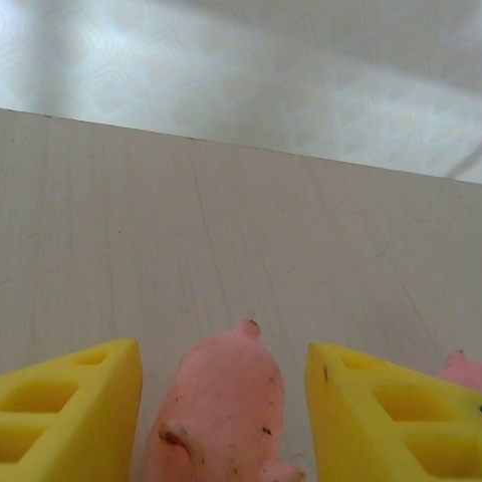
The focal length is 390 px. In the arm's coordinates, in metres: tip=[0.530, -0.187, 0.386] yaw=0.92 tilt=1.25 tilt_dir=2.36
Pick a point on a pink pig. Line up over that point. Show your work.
Pink pig: at (217, 429)
Spot straight below the gripper: (225, 361)
Offset right in the image ~ -0.003 m
Offset up in the image ~ -0.016 m
Image right, in the arm's axes = (cos(yaw), sin(yaw)) = (cos(0.92), sin(0.92)) = (0.606, 0.796)
Image up, in the arm's axes = (-sin(yaw), cos(yaw)) = (-0.796, 0.606)
Move = offset right * image right + offset up * image up = -0.003 * (0.606, 0.796) + (-0.016) * (-0.796, 0.606) = (0.011, -0.012) m
Target = tip + move = (0.530, -0.187) + (0.011, -0.012) = (0.541, -0.199) m
Length of the move = sqrt(0.011**2 + (-0.012)**2) = 0.016 m
Lined up already (within 0.02 m)? 0.016 < 0.02, so yes
